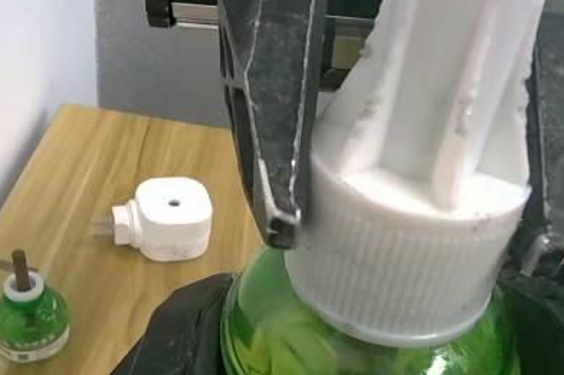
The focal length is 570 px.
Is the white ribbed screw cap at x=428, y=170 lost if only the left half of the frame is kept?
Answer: yes
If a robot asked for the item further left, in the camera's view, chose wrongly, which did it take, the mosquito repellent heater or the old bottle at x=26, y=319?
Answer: the mosquito repellent heater
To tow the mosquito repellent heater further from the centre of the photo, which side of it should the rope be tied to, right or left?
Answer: left
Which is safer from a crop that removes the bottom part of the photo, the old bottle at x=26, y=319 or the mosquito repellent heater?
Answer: the mosquito repellent heater
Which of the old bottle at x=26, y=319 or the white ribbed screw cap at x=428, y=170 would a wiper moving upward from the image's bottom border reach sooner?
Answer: the old bottle
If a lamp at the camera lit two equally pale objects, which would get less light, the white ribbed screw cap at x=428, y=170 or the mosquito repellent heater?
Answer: the mosquito repellent heater
